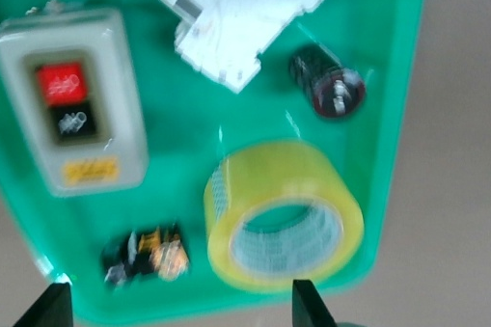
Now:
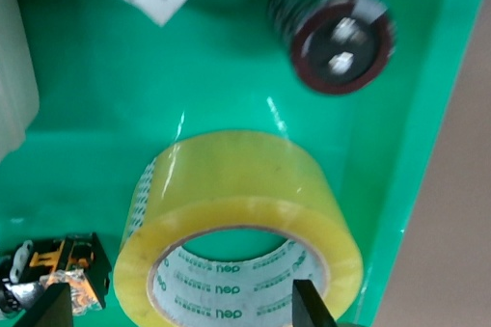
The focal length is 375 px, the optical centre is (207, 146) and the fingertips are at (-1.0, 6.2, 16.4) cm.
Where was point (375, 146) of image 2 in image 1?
[362, 143]
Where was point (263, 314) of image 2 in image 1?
[301, 258]
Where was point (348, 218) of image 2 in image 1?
[351, 188]
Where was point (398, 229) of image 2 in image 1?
[383, 196]
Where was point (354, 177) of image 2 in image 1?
[351, 164]
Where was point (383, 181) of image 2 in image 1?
[369, 166]
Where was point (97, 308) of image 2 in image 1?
[187, 273]
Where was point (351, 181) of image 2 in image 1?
[349, 167]
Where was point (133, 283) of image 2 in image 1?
[220, 249]
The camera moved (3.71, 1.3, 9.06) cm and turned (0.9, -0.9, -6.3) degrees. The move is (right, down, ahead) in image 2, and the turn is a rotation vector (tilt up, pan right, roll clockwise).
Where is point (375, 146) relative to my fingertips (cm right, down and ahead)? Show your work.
In image 1: (362, 143)
Lens distortion: small, but the parallax is too slight for a reliable depth
Depth ≈ 16.4 cm
Right of the camera = (x − centre x) × depth / focal length = (375 − 207) × 16.4 / 375 = 7.3 cm
Down from the camera = (y − centre y) × depth / focal length = (146 − 146) × 16.4 / 375 = 0.0 cm
Offset = (right, down, depth) − fingertips = (7.3, 0.0, 16.4) − (-1.0, 6.2, 16.4) = (8.3, -6.2, 0.0) cm
Between the fingers? no
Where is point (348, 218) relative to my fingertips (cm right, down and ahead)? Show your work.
In image 1: (351, 188)
Lens distortion: small
With the camera's turn undone = (351, 188) rotated by (-0.9, 0.9, 6.3) degrees = (352, 210)
Disparity in y = 210 − 218 = -8 px, too small to triangulate
Depth ≈ 19.4 cm
Right of the camera = (x − centre x) × depth / focal length = (348 − 207) × 19.4 / 375 = 7.3 cm
Down from the camera = (y − centre y) × depth / focal length = (218 − 146) × 19.4 / 375 = 3.7 cm
Offset = (right, down, depth) − fingertips = (7.3, 3.7, 19.4) − (-1.0, 6.2, 16.4) = (8.3, -2.5, 3.0) cm
Between the fingers? no
